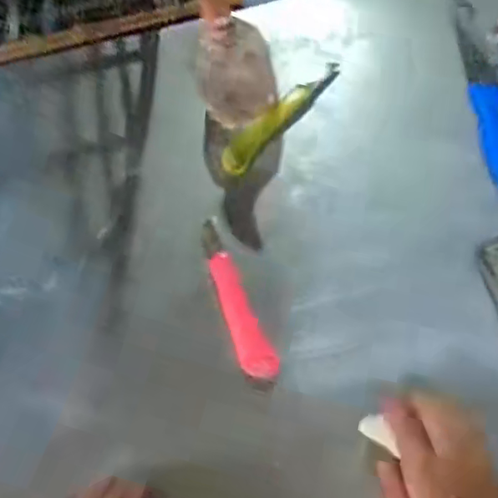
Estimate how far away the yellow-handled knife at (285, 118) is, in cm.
64.6
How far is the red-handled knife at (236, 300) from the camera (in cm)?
56.7
